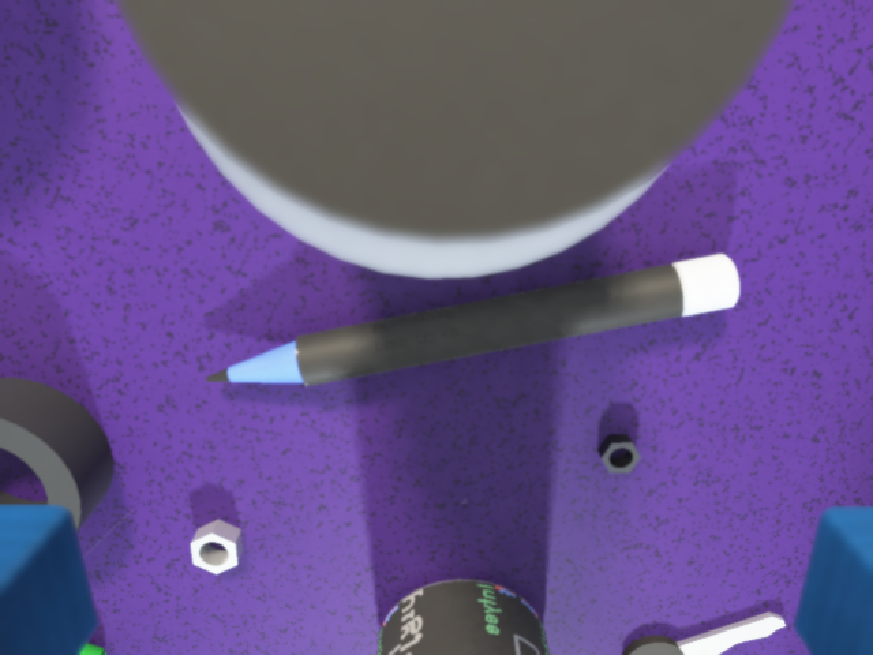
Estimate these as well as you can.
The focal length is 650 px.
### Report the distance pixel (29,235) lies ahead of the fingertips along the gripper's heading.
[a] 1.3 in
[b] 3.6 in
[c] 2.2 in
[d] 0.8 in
[b] 3.6 in

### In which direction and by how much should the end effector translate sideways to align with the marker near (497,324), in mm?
13 mm right.

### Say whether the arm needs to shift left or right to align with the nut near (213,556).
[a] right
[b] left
[b] left

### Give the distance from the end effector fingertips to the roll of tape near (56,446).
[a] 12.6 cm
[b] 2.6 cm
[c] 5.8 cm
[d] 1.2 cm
[a] 12.6 cm

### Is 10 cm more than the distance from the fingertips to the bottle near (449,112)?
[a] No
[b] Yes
[b] Yes

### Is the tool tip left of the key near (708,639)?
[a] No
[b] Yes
[b] Yes

